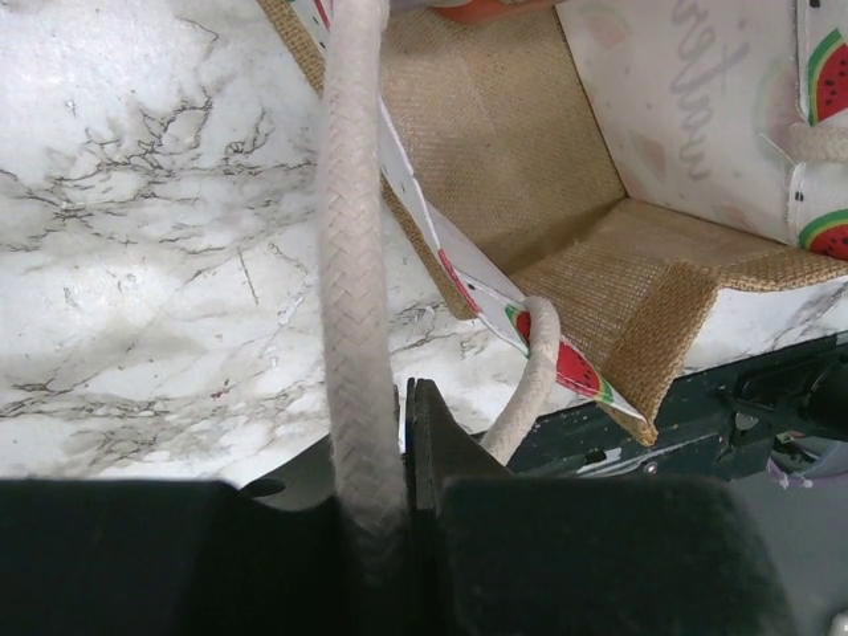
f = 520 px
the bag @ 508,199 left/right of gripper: right
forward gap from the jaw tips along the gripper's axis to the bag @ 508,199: 0.163 m
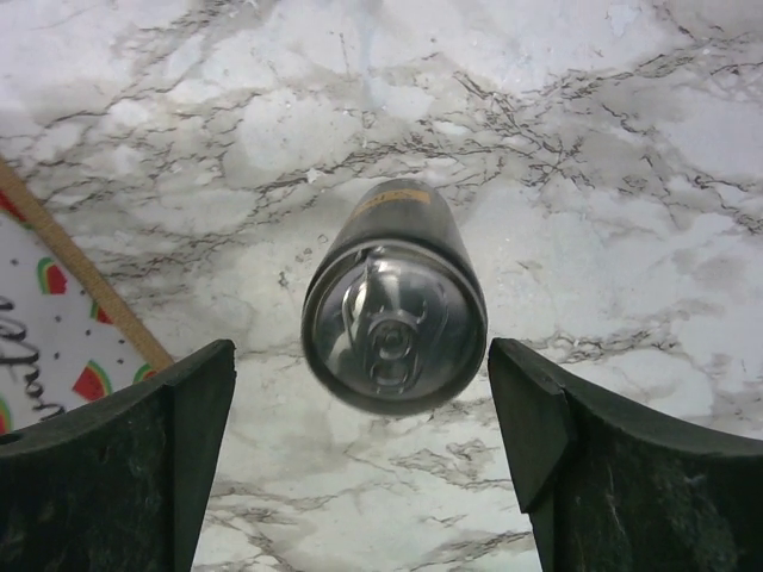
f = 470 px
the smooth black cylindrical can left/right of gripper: right
